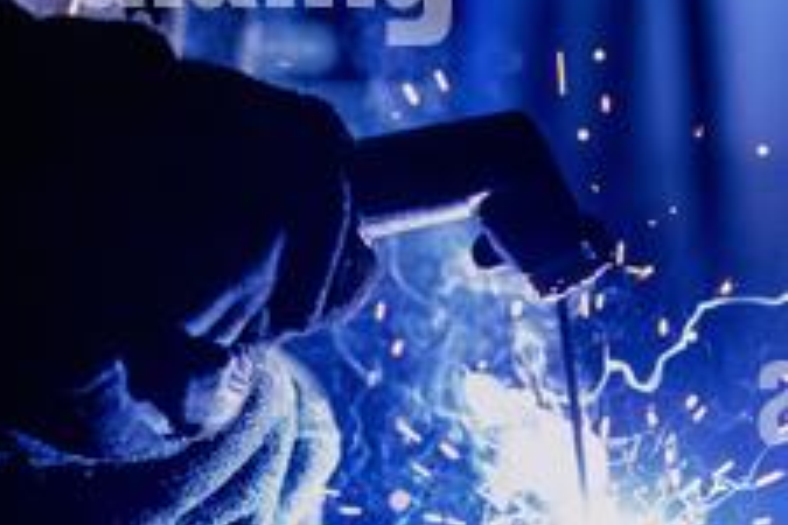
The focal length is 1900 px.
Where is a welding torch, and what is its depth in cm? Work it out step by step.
Position in the image: (499, 204)
Endpoints: (411, 131), (586, 498)
Size in pixels = √((586 - 411)² + (498 - 131)²) = 407 px
Actual size ≈ 16.2 cm
Depth = focal length × actual size / size in pixels = 1900 × 16.2 / 407 = 75.6 cm
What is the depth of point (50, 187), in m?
0.625
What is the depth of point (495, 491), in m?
1.182
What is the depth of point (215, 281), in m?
0.631
